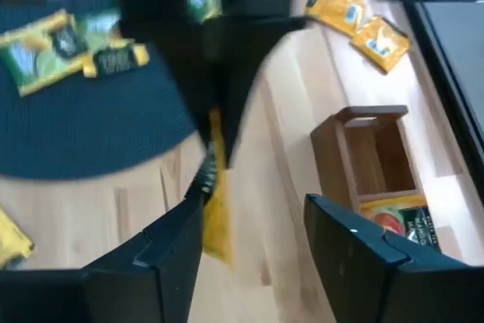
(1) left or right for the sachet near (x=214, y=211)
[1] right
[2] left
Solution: 2
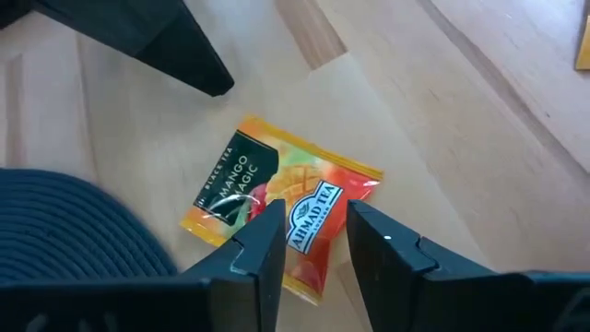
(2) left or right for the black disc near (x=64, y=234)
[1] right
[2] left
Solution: 2
